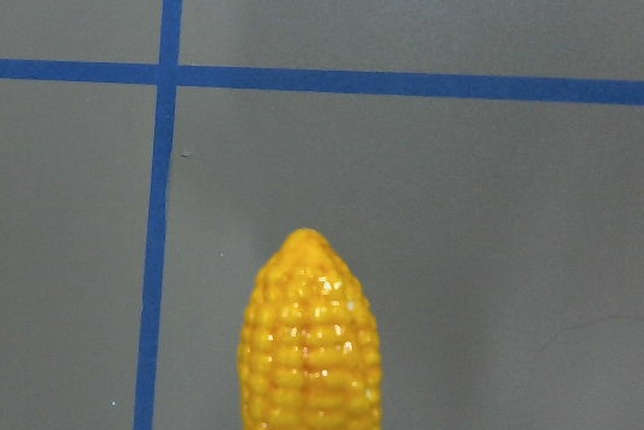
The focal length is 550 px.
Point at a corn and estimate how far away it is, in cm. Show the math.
Position in the image: (307, 352)
Endpoints: (240, 343), (378, 343)
Size in pixels = 378 - 240 = 138 px
True size ≈ 3.7 cm
Distance = focal length * true size / size in pixels = 550 * 3.7 / 138 = 14.7 cm
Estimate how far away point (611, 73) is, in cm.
23.2
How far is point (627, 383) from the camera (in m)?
0.23
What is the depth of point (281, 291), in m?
0.15
